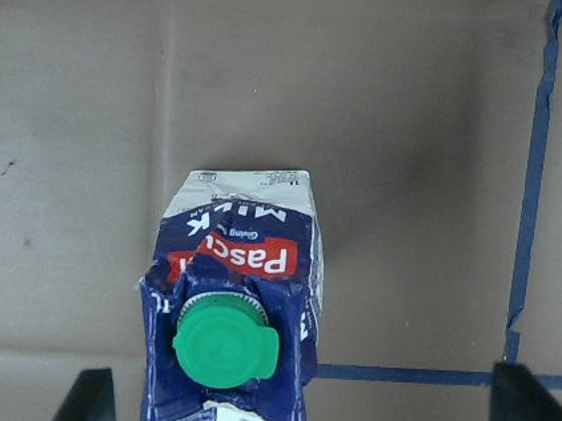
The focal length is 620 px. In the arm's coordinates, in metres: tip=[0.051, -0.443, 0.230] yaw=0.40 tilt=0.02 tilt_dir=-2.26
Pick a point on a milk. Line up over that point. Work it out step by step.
Milk: at (231, 357)
Spot straight below the gripper: (291, 314)
Error right in the picture ≈ -0.020 m
Error up in the picture ≈ -0.014 m
Picture right, in the arm's axes = (cos(yaw), sin(yaw)) = (cos(0.40), sin(0.40)) = (0.921, 0.389)
Picture up, in the arm's axes = (-sin(yaw), cos(yaw)) = (-0.389, 0.921)
Move = error right × picture right + error up × picture up = -0.020 × (0.921, 0.389) + (-0.014) × (-0.389, 0.921) = (-0.013, -0.021) m
New position = tip + move = (0.051, -0.443) + (-0.013, -0.021) = (0.038, -0.464) m
Distance to move = √((-0.013)² + (-0.021)²) = 0.025 m
Lined up already (within 0.02 m)? 0.025 ≥ 0.02, so no
